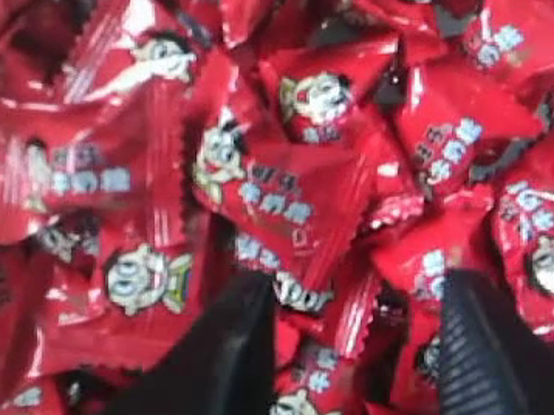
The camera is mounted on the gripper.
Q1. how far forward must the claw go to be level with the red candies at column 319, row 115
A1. About 3.5 cm, forward only.

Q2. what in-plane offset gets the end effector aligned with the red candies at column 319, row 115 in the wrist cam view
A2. Approximately 0.7 cm left and 2.2 cm up.

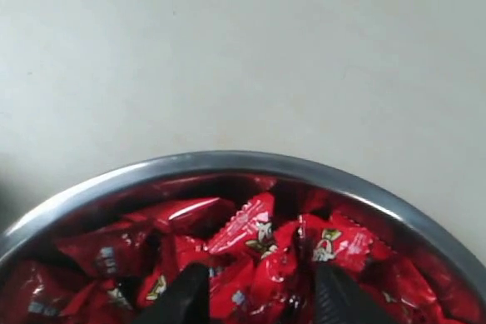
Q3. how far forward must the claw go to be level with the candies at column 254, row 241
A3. About 3.3 cm, forward only.

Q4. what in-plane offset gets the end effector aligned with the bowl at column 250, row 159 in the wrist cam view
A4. Approximately 0.4 cm left and 2.9 cm up.

